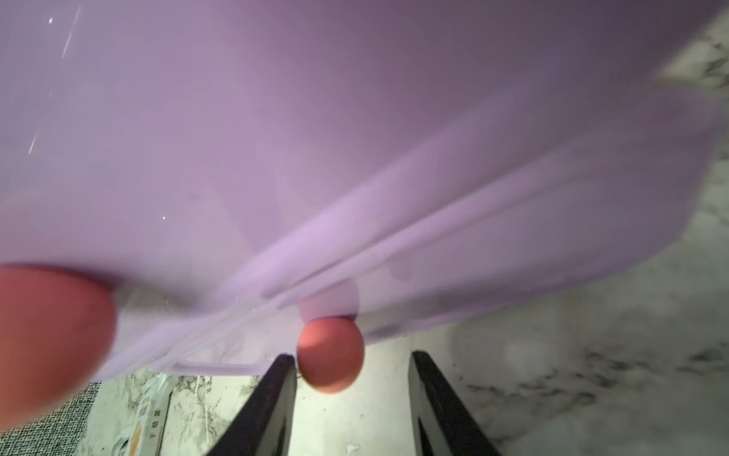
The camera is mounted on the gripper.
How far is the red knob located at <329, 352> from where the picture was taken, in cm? 9.1 cm.
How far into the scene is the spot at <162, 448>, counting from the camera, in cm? 24.8 cm.
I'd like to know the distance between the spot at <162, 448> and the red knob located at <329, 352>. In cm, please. 27.7 cm.
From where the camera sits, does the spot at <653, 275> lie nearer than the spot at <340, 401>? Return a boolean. True
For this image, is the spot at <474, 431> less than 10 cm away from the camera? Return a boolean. True
